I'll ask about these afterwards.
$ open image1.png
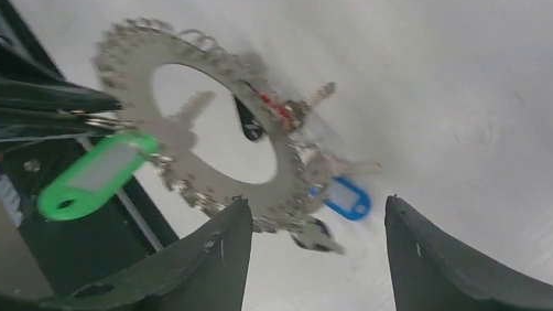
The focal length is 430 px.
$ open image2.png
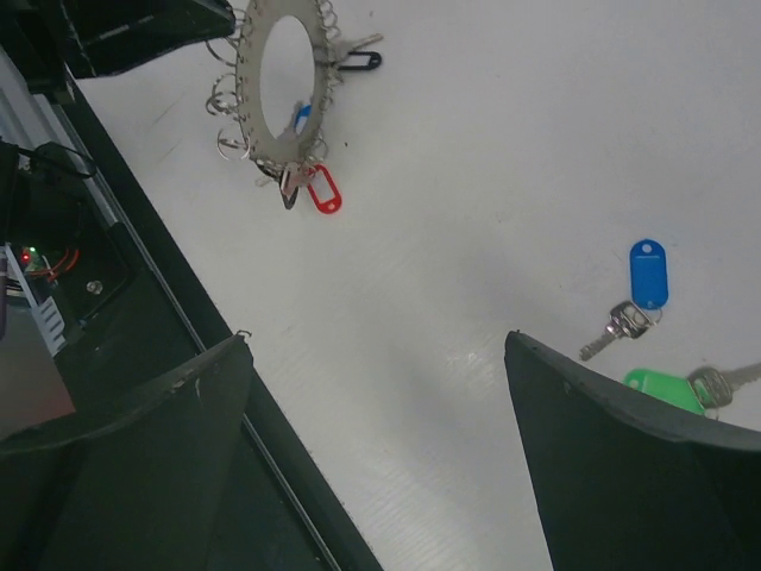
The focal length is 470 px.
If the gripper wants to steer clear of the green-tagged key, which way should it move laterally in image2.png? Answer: Left
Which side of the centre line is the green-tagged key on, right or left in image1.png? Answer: Left
